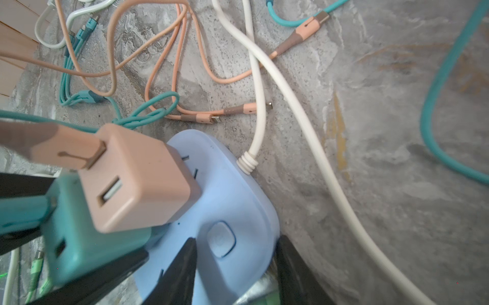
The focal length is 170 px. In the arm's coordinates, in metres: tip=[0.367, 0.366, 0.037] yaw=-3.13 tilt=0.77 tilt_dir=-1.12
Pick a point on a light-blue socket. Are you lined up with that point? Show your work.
Light-blue socket: pixel (232, 200)
Going straight down, the gripper lands at: (230, 246)
Offset right in the picture ≈ 0.002 m
Offset up in the picture ≈ 0.023 m
Picture right, in the arm's axes = (cos(yaw), sin(yaw)) = (cos(-3.13), sin(-3.13)) = (-1.000, -0.012)
Picture up, in the arm's axes = (-sin(yaw), cos(yaw)) = (0.012, -1.000)
Move = offset right * picture right + offset up * picture up = 0.002 * (-1.000, -0.012) + 0.023 * (0.012, -1.000) = (-0.002, -0.023) m
Goal = tip + move = (0.367, 0.366) + (-0.002, -0.023) = (0.365, 0.343) m
Distance to move = sqrt((-0.002)^2 + (-0.023)^2) = 0.023 m
Lined up (within 0.02 m)? 0.023 >= 0.02, so no
